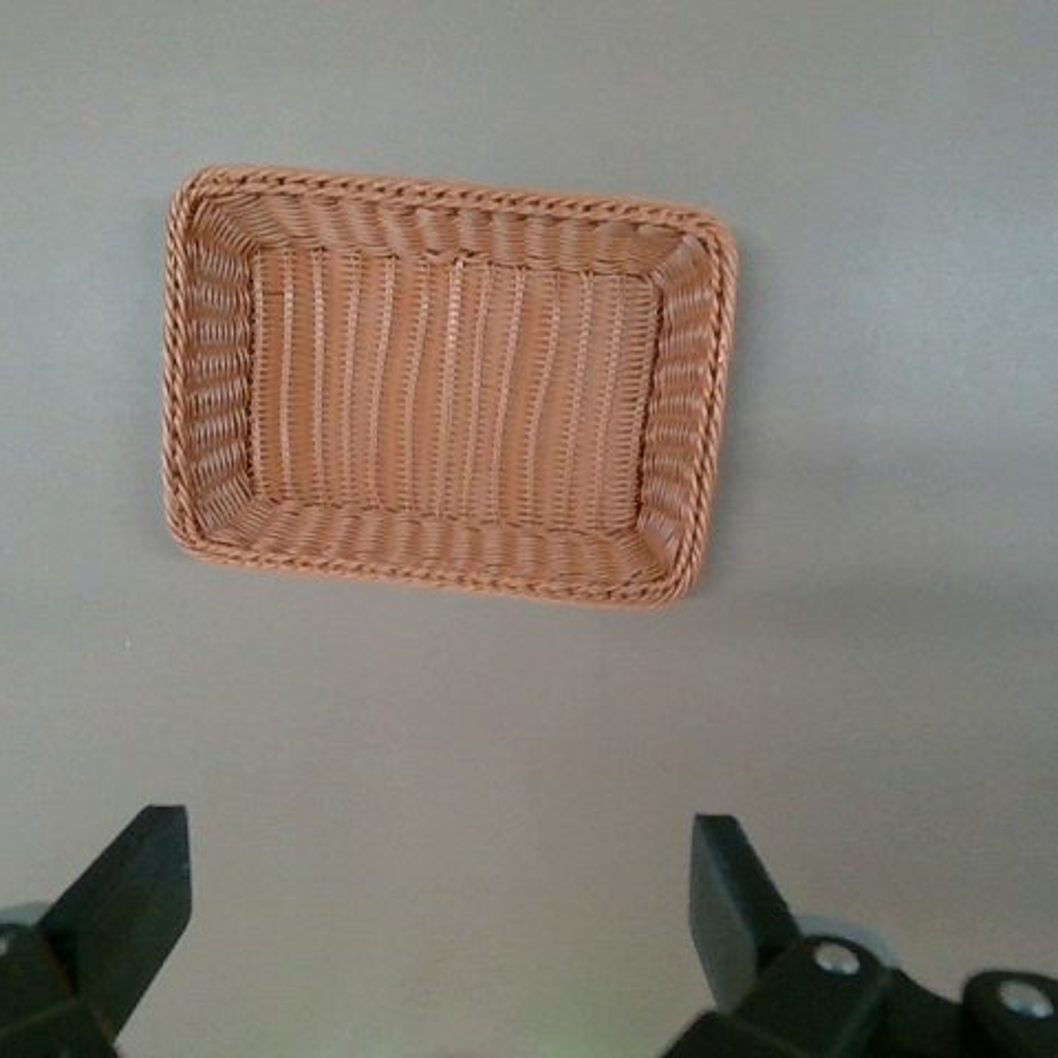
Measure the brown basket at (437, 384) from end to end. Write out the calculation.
Real size ~ 34.3 cm
Endpoints: (166, 360), (721, 410)
Size in the image = sqrt((721 - 166)**2 + (410 - 360)**2) = 557 px
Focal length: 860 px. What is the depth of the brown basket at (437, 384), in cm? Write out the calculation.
Distance = focal length * real size / size in the image = 860 * 34.3 / 557 = 53.0 cm
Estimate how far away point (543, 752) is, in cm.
62.8
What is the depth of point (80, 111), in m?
0.56
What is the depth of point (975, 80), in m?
0.53
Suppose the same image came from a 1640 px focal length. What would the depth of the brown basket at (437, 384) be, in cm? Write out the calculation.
Distance = focal length * real size / size in the image = 1640 * 34.3 / 557 = 101.0 cm
